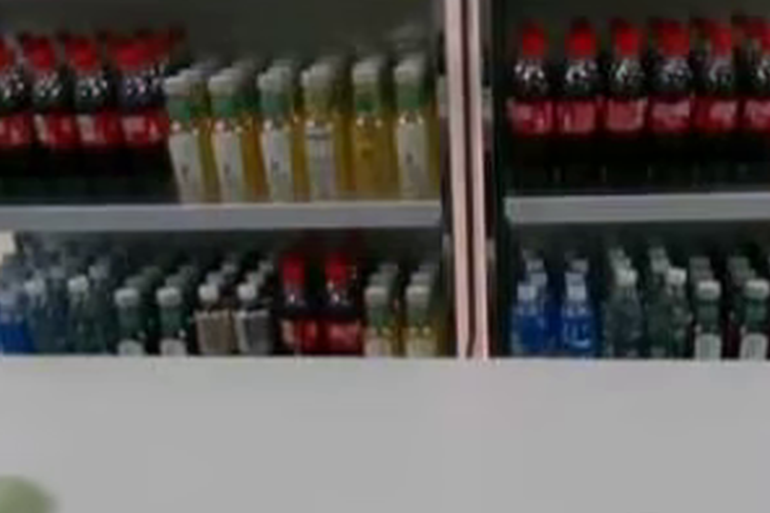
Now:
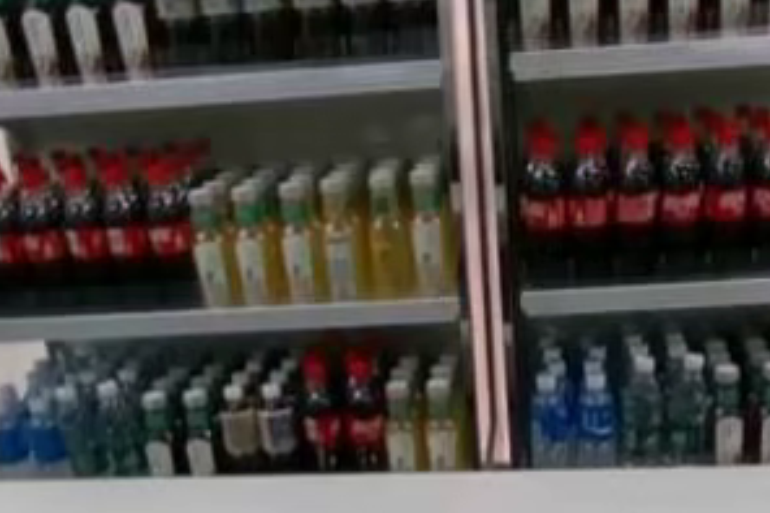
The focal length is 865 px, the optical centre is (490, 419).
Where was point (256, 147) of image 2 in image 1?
[234, 35]
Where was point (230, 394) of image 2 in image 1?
[205, 294]
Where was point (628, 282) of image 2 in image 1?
[613, 192]
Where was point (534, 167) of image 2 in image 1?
[523, 69]
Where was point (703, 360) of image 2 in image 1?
[685, 276]
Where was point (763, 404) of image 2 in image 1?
[743, 323]
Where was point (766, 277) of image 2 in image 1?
[752, 192]
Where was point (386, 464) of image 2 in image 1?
hidden
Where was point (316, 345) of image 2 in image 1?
[293, 246]
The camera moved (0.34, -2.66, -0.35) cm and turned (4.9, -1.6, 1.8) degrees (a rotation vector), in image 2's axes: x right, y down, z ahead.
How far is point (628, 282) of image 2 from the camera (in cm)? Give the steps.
Match in image 1: (613, 192)
Lens distortion: small
Without the rotation = (613, 192) rotated by (-4.9, 1.6, -1.8) degrees = (629, 265)
Disparity in y = 265 - 282 = -17 px
Pixels from centre = 265 - 419 = -154 px
Depth = (focal length × move down - pixels from centre × move ahead) / disparity = (865 × (-2.66) - (-154) × (-0.35)) / (-17) = (-2300.9 - 53.9) / (-17) = -2354.8 / (-17) = 138.5 cm
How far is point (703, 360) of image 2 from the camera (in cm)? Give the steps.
Match in image 1: (685, 276)
Lens distortion: small
Without the rotation = (685, 276) rotated by (-4.9, 1.6, -1.8) degrees = (705, 344)
Disparity in y = 344 - 360 = -16 px
Pixels from centre = 344 - 419 = -75 px
Depth = (focal length × move down - pixels from centre × move ahead) / disparity = (865 × (-2.66) - (-75) × (-0.35)) / (-16) = (-2300.9 - 26.25) / (-16) = -2327.15 / (-16) = 145.4 cm
